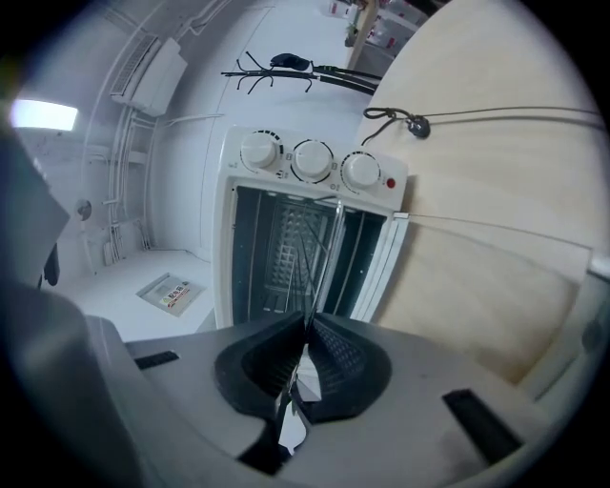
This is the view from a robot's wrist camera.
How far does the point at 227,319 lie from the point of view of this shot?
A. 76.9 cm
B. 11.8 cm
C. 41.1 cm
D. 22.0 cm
D
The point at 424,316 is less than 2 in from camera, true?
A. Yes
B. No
B
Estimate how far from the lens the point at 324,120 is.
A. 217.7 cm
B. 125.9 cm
B
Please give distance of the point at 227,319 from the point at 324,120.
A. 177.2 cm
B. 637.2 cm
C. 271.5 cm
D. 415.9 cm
A
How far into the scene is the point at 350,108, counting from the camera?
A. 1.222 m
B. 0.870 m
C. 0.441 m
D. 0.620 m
A
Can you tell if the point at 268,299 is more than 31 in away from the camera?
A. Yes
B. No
B
